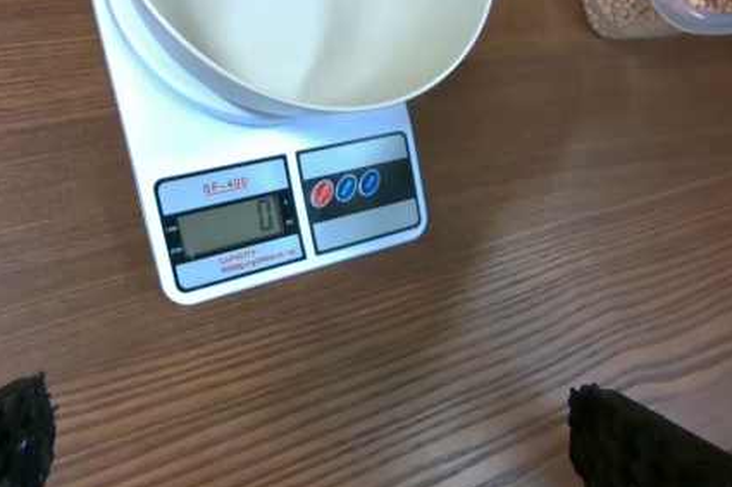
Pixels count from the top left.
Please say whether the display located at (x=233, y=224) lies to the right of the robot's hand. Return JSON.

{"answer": false}

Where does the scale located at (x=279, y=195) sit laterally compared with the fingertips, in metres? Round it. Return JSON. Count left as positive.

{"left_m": 0.02}

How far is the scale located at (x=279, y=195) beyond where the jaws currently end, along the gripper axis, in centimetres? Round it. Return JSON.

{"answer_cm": 19}

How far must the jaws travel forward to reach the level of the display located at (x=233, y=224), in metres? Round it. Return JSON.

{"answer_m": 0.17}

